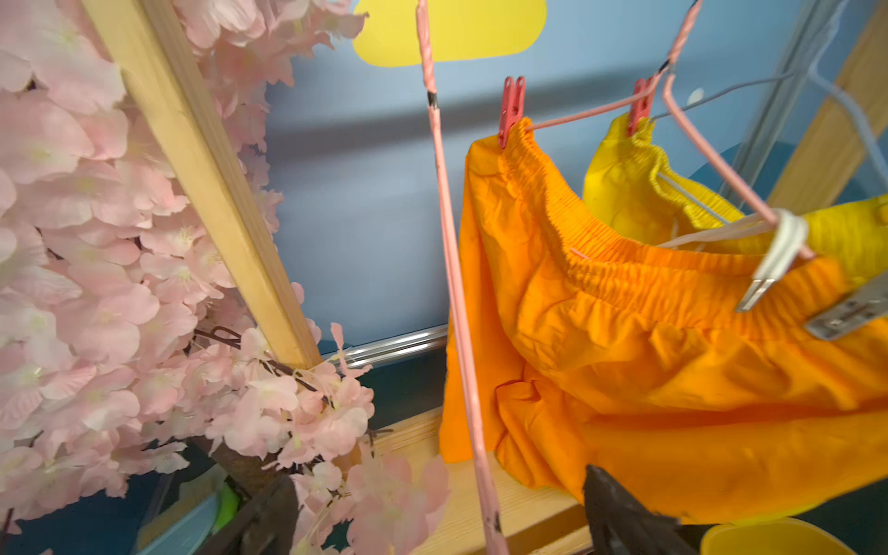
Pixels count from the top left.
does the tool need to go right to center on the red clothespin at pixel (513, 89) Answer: Yes
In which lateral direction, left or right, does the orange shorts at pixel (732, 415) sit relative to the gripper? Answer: Right
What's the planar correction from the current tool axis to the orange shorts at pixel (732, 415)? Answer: Right by 8.4 inches, then down by 3.2 inches
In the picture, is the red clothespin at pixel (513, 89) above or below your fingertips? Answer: Above
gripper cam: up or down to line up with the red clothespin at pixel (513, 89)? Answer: Up
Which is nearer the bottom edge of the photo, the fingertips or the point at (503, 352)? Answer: The fingertips
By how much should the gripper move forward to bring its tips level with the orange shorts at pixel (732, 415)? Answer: Around 4.1 inches
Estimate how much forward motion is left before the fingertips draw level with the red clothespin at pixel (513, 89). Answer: Around 10.9 inches
